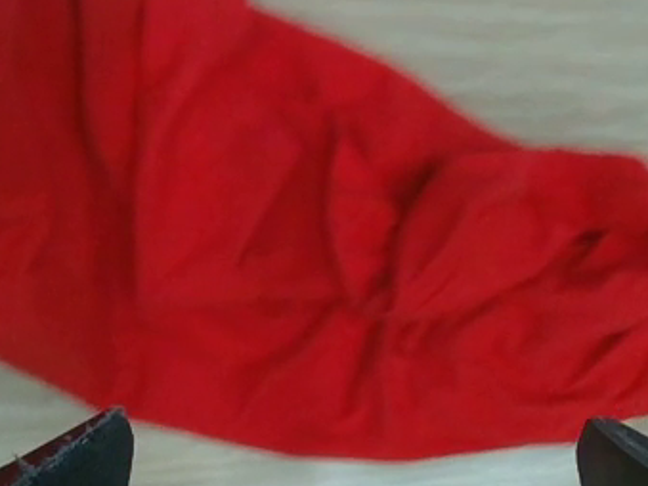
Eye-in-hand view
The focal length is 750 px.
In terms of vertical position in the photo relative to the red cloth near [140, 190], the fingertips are further down.
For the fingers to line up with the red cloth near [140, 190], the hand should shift 104 millimeters to the left.
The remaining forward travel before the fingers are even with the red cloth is 192 millimeters.
